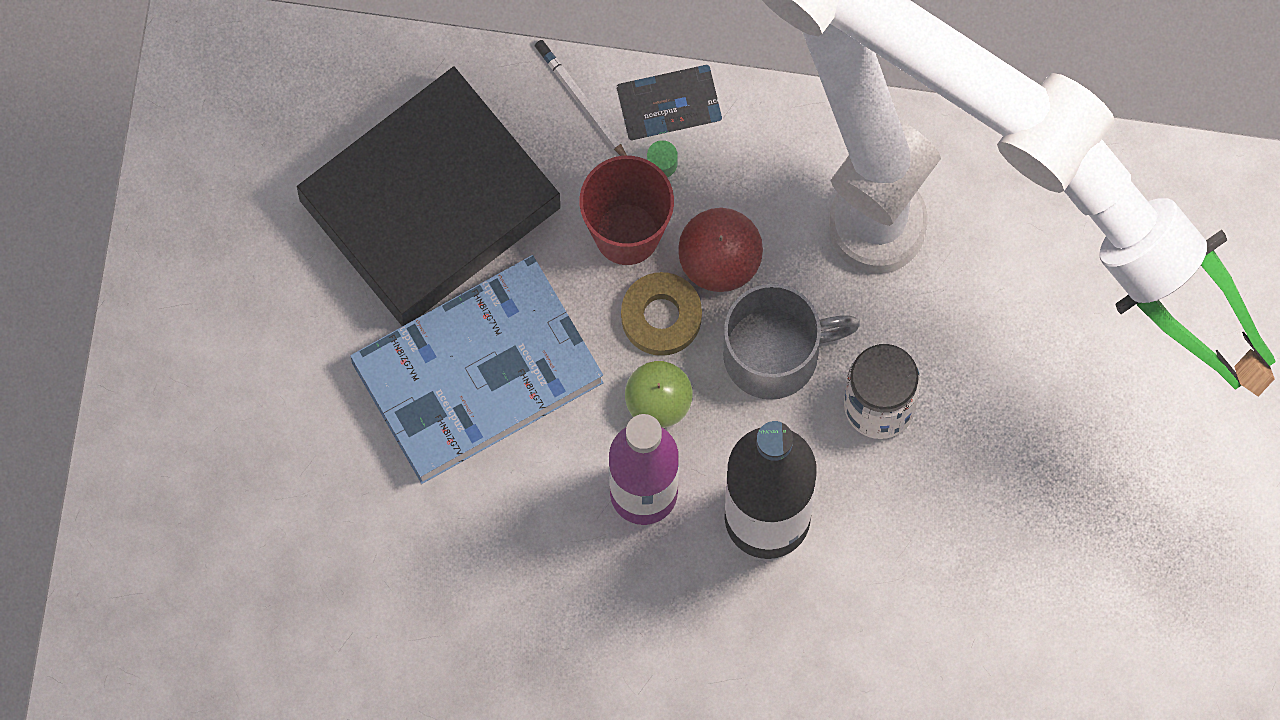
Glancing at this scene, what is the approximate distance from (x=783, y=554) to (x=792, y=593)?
0.115ft

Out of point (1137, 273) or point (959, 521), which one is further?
point (959, 521)

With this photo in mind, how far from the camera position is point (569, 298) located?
525.8 cm

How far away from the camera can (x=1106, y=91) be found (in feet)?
19.900

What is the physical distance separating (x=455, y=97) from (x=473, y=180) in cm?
7.8

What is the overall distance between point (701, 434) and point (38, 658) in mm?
615

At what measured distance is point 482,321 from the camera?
5222mm

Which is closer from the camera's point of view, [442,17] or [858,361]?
[858,361]

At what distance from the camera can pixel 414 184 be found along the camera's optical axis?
5.231m

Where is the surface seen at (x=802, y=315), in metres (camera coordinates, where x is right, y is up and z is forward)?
(0.143, 0.039, 5.225)

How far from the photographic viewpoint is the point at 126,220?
207.71 inches

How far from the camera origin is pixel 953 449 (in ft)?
17.141

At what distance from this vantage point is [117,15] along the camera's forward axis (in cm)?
608.6

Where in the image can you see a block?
(1254, 373)

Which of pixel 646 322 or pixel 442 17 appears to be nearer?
pixel 646 322

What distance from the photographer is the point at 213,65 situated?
531.1 centimetres

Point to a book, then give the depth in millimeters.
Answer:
[477, 369], 5212 millimeters

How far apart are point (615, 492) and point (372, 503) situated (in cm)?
22.7

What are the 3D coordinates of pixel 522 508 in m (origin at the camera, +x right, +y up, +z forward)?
(-0.103, -0.131, 5.212)
